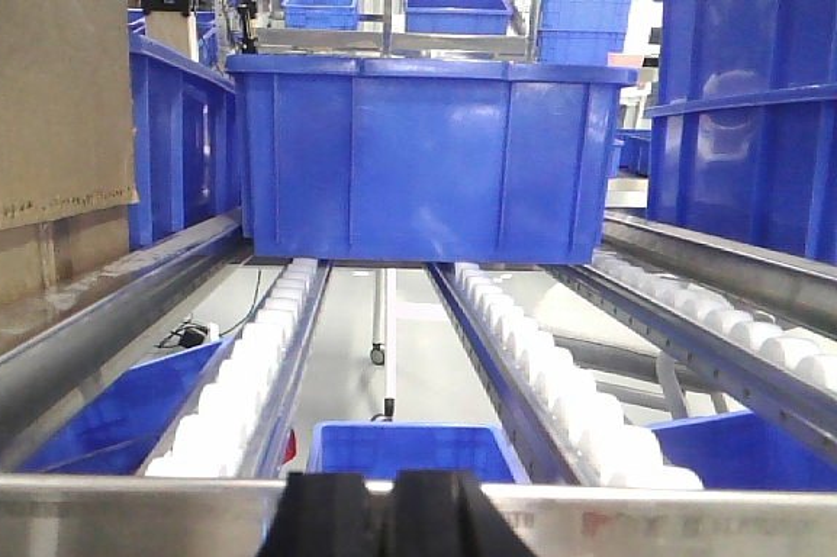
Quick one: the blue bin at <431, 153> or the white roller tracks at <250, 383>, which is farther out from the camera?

The blue bin.

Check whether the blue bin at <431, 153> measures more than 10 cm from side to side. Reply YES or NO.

YES.

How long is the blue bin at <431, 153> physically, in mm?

339 mm.

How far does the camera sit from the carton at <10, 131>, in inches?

14.2 in.

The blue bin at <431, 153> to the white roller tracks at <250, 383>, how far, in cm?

37.9 cm.

